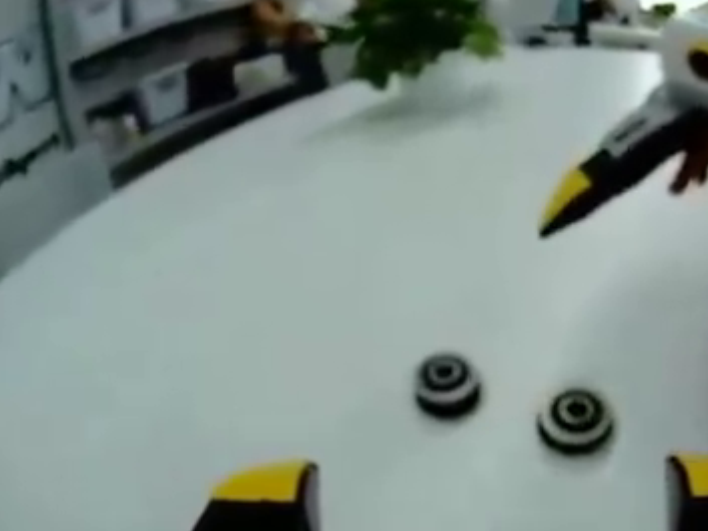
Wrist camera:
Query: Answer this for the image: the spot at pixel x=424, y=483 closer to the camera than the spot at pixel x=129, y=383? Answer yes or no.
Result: yes
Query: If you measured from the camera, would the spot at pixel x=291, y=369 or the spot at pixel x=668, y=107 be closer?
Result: the spot at pixel x=668, y=107
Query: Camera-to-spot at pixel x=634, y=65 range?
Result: 104.6 cm
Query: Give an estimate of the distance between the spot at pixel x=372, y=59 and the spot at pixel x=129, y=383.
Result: 72.2 cm
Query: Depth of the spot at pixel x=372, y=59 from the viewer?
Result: 79.8 cm
